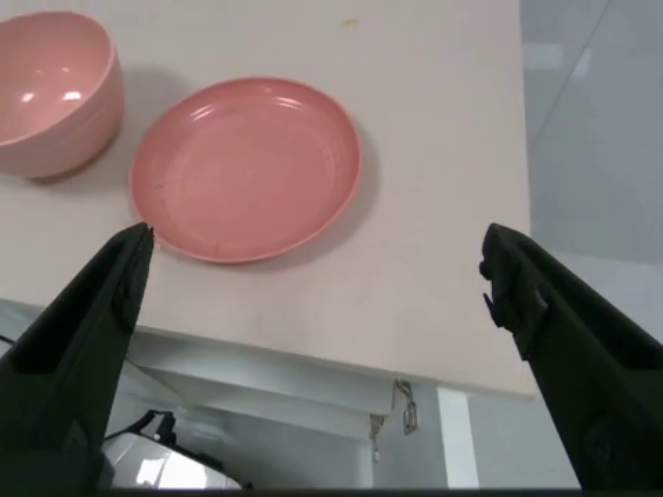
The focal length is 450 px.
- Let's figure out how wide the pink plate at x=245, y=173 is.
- About 16.6 centimeters.
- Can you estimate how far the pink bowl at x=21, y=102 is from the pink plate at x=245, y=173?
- About 20.5 centimeters.
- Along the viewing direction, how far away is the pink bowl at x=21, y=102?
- About 37.5 centimeters.
